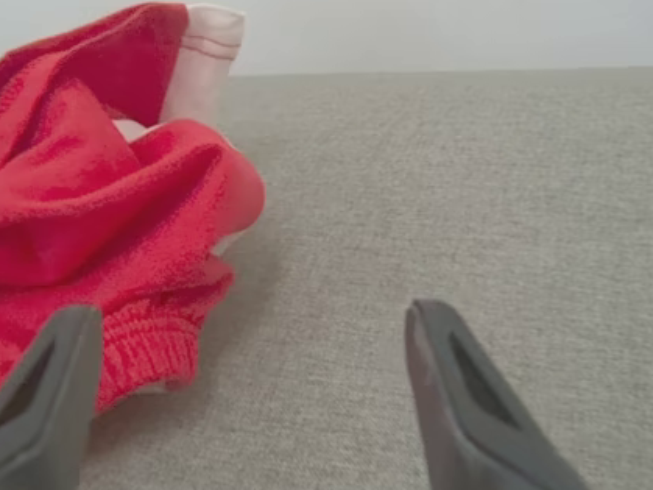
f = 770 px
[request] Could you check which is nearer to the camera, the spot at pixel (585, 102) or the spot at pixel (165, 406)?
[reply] the spot at pixel (165, 406)
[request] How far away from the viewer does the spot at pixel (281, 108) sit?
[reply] 36.8 centimeters
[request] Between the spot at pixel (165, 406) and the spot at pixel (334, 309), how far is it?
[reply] 5.8 centimeters
